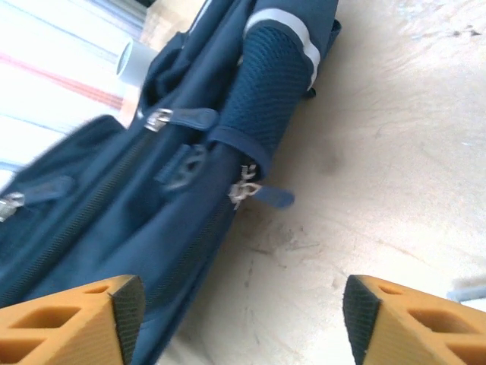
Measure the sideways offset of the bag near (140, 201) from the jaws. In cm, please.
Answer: The lateral move that lines the hand up with the bag is 7.1 cm left.
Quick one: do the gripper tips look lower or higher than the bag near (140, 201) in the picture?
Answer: The gripper tips are lower in the picture.
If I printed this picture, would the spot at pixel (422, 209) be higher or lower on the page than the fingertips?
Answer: In the picture, the spot at pixel (422, 209) appears higher than the fingertips.
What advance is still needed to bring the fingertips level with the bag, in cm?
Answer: In the pointing direction, the distance still to close between the jaws and the bag is 10.5 cm.
